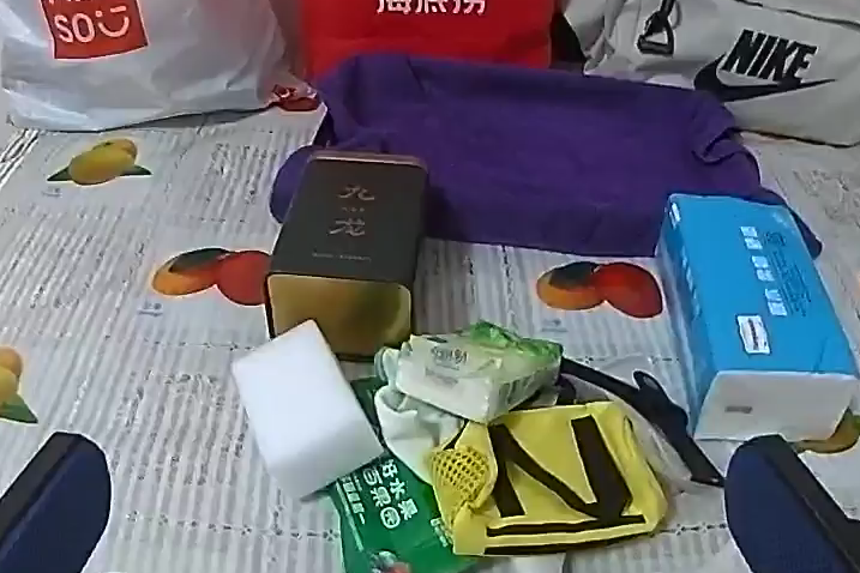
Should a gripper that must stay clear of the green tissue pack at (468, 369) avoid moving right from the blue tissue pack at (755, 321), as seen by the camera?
no
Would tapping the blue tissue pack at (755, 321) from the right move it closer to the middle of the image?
yes
